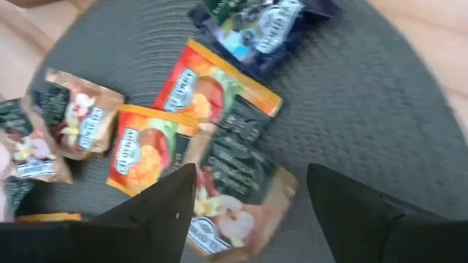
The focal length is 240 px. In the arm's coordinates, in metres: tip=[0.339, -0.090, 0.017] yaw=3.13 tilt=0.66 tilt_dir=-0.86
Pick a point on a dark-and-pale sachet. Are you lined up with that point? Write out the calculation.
Dark-and-pale sachet: at (238, 172)
Spot straight below the gripper: (265, 172)
Offset right in the picture ≈ -0.015 m
Offset up in the picture ≈ 0.000 m
Picture right, in the arm's axes = (cos(yaw), sin(yaw)) = (cos(3.13), sin(3.13)) = (-1.000, 0.012)
Picture up, in the arm's axes = (-sin(yaw), cos(yaw)) = (-0.012, -1.000)
Move = offset right × picture right + offset up × picture up = -0.015 × (-1.000, 0.012) + 0.000 × (-0.012, -1.000) = (0.015, 0.000) m
New position = tip + move = (0.339, -0.090) + (0.015, 0.000) = (0.354, -0.090) m
Length of the move = √(0.015² + 0.000²) = 0.015 m
Lined up (within 0.02 m)? 0.015 < 0.02, so yes
